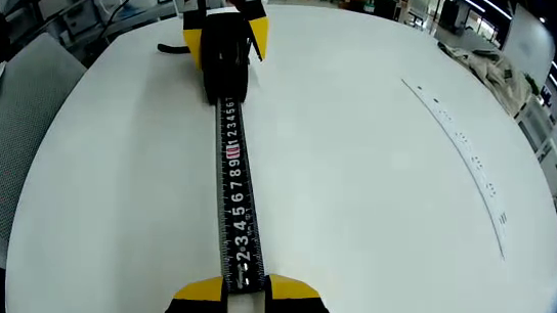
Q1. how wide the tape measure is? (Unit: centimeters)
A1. roughly 2.3 cm

